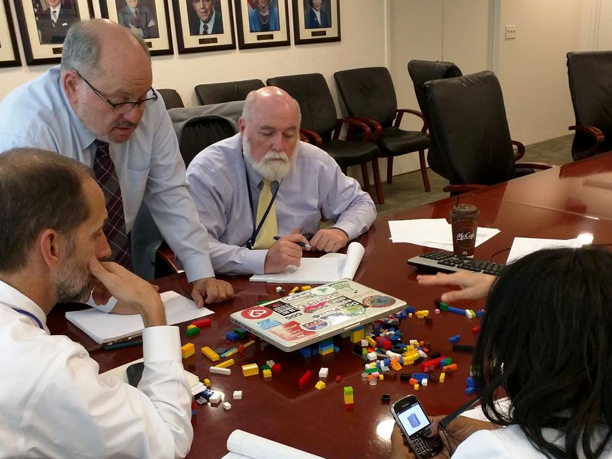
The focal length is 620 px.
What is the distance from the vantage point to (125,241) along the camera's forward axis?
210cm

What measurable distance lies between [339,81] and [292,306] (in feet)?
12.9

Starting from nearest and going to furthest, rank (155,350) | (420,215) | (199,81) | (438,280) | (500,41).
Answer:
(155,350) → (438,280) → (420,215) → (199,81) → (500,41)

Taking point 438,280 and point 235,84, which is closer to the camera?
point 438,280

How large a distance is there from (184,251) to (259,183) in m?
0.58

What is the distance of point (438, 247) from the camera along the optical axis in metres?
2.03

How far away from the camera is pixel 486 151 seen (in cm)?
305

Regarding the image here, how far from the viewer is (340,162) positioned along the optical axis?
453cm

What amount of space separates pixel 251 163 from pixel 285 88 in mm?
2594

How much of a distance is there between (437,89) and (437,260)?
1334 millimetres

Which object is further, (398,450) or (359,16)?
(359,16)

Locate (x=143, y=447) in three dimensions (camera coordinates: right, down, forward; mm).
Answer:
(-268, 361, 1058)

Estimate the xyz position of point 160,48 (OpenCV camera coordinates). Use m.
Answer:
(-0.99, -1.24, 4.36)

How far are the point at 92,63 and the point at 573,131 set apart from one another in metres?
7.39

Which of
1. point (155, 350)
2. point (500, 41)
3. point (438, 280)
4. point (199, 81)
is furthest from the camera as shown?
point (500, 41)

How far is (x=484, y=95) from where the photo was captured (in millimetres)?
3101

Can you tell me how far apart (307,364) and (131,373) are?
0.36 meters

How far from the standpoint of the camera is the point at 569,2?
22.9 feet

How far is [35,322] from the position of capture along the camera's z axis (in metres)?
1.15

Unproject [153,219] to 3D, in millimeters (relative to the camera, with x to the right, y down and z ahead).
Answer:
(-548, -35, 2306)

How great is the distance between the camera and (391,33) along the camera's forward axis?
553 centimetres

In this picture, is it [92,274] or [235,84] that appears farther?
[235,84]

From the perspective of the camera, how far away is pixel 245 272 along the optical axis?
1.95 metres
